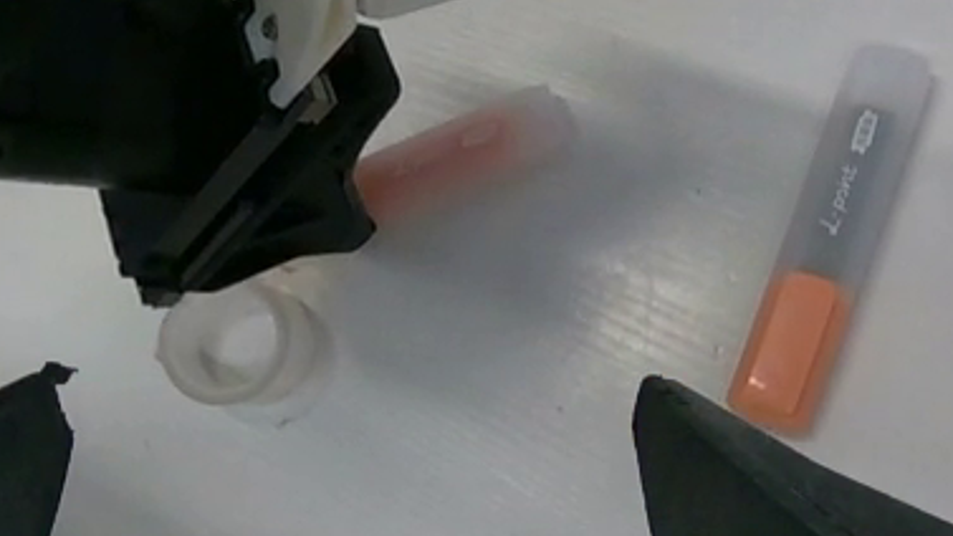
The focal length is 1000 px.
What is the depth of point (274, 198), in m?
0.26
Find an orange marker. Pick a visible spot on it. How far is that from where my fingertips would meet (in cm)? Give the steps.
Where the fingertips would meet: pixel (347, 401), depth ≈ 14.9 cm
Orange marker: pixel (860, 160), depth ≈ 28.7 cm
Ahead = object depth − fingertip depth = 28.7 − 14.9 = 13.8 cm
Right of the fingertips ≈ 14.4 cm
Down from the fingertips ≈ -5.2 cm
Distance = √(ahead² + right² + down²) = √(13.8² + 14.4² + (-5.2)²) = 20.6 cm
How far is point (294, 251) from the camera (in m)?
0.32
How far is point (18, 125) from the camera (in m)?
0.22
